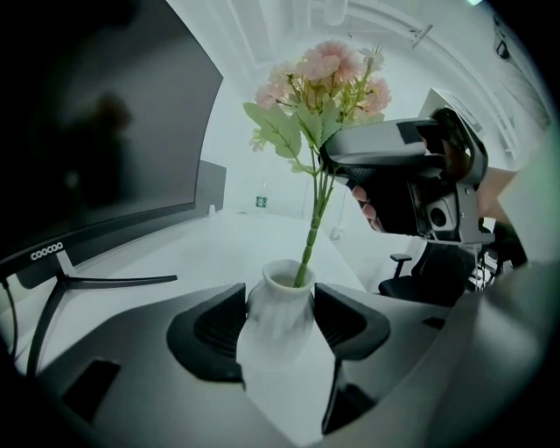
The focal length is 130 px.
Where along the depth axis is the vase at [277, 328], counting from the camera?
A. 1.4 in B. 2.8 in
B. 2.8 in
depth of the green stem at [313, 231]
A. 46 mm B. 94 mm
B. 94 mm
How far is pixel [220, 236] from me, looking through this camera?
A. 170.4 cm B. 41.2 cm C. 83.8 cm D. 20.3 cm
B. 41.2 cm
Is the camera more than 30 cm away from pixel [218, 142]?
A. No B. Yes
B. Yes
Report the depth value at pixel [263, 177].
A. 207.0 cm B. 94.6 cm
B. 94.6 cm
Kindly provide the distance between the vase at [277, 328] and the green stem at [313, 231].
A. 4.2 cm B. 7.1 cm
B. 7.1 cm
